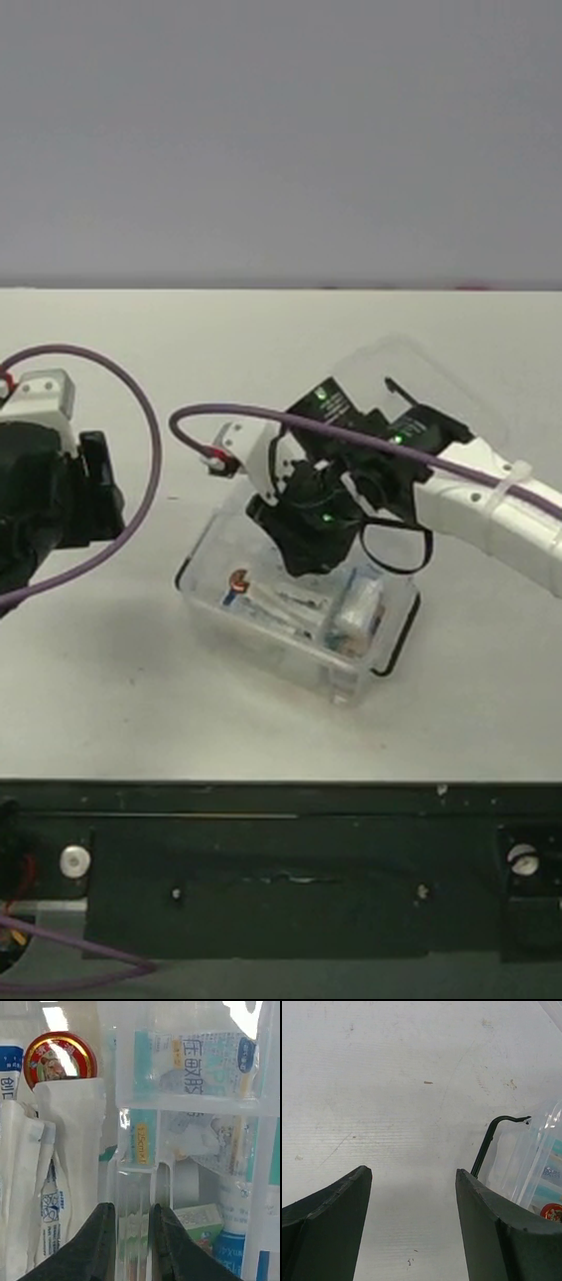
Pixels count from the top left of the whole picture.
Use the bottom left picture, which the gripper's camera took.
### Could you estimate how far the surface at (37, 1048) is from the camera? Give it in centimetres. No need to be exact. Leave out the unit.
15

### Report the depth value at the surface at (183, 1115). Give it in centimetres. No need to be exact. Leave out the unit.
16

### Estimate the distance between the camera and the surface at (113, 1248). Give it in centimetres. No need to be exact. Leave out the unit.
13

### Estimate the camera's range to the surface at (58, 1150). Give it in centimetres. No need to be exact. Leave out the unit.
15

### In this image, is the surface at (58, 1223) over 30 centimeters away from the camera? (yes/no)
No.

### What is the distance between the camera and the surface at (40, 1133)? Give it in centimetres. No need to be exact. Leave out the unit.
15

